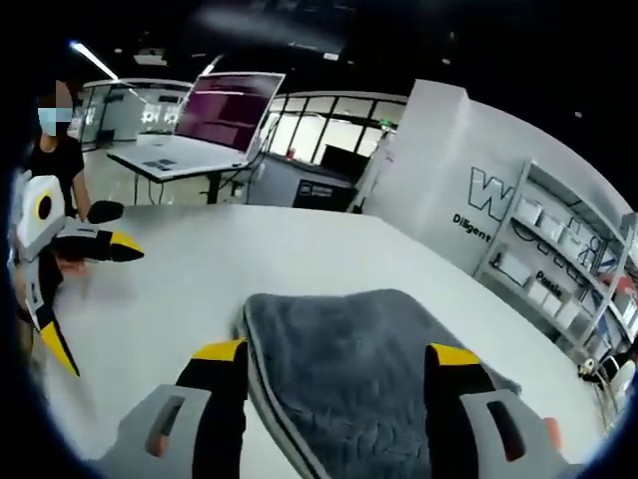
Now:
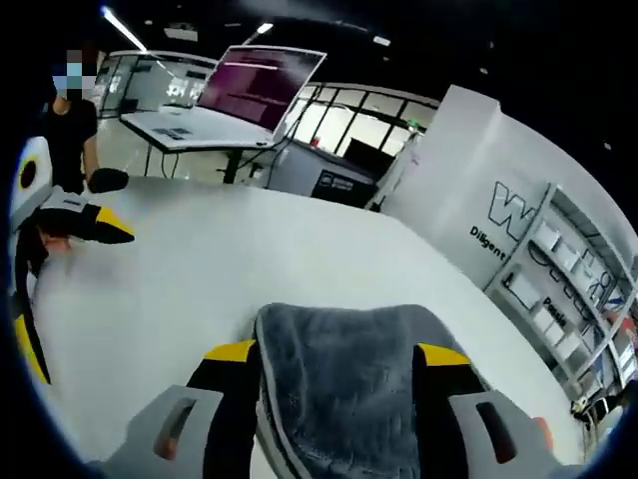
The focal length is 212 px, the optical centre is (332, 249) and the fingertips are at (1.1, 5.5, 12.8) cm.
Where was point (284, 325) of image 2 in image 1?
[268, 310]
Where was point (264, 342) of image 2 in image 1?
[251, 321]
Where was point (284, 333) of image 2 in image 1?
[268, 316]
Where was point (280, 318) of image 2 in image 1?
[264, 304]
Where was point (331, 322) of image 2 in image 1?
[311, 307]
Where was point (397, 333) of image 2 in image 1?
[373, 313]
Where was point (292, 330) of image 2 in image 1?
[275, 314]
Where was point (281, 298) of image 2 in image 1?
[265, 290]
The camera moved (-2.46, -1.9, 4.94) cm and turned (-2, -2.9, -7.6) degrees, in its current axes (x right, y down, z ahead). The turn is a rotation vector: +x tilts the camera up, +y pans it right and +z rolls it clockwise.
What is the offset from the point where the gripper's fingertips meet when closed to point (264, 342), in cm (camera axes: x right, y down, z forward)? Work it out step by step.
In image 1: (251, 321)
Lens distortion: too large to triangulate
Estimated depth ≈ 16.1 cm
Right of the camera ≈ -5.8 cm
Down from the camera ≈ 7.9 cm
From the fingertips = (right, down, depth) - fingertips = (-5.8, 7.9, 16.1) - (1.1, 5.5, 12.8) = (-6.9, 2.4, 3.3) cm
Would closing now pinch that exact spot? no
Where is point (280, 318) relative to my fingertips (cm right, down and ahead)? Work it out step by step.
In image 1: (264, 304)
Lens distortion: small
Without the rotation = (264, 304) rotated by (2, 2.9, 7.6) degrees = (270, 287)
Disparity in y = 287 - 318 = -31 px
Pixels from centre = 287 - 249 = 38 px
Depth = (focal length * move down - pixels from centre * move ahead) / disparity = (212 * (-1.9) - 38 * 4.94) / (-31) = (-402.8 - 187.72) / (-31) = -590.52 / (-31) = 19.0 cm
Right of the camera ≈ -5.0 cm
Down from the camera ≈ 6.6 cm
From the fingertips = (right, down, depth) - fingertips = (-5.0, 6.6, 19.0) - (1.1, 5.5, 12.8) = (-6.1, 1.1, 6.2) cm
Would closing now pinch that exact spot? no
